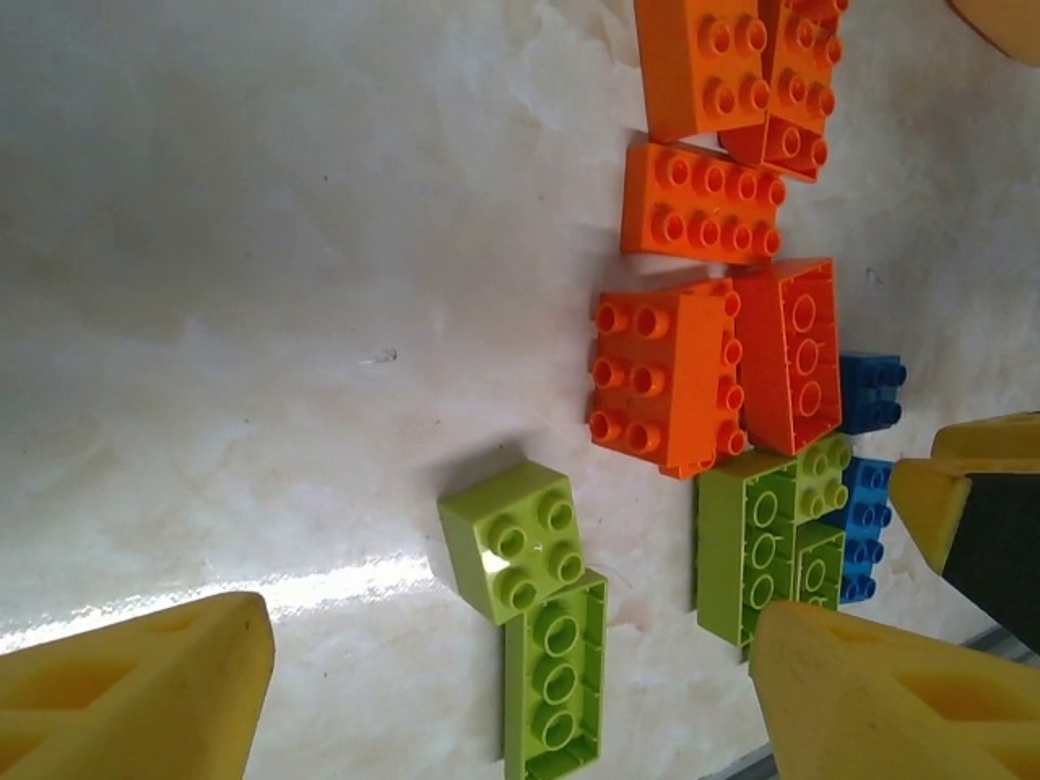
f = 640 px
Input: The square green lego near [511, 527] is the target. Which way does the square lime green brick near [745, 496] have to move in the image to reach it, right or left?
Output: Left
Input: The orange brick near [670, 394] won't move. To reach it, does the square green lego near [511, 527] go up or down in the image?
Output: Up
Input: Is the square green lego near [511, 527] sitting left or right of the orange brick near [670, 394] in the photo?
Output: Left
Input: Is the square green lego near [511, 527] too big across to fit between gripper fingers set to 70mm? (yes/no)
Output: No
